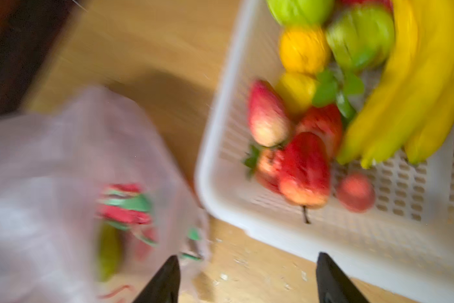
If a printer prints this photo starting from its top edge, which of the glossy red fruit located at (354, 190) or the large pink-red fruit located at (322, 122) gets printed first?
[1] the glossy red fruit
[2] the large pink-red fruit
2

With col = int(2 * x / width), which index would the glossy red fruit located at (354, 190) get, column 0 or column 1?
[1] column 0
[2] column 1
2

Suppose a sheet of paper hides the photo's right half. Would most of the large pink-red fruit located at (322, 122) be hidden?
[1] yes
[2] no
1

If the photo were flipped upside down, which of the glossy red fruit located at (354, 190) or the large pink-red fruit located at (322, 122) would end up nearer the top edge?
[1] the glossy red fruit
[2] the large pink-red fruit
1

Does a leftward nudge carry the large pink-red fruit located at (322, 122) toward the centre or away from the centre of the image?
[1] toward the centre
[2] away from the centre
1

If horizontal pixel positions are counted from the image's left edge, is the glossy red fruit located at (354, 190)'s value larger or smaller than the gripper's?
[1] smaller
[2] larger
2

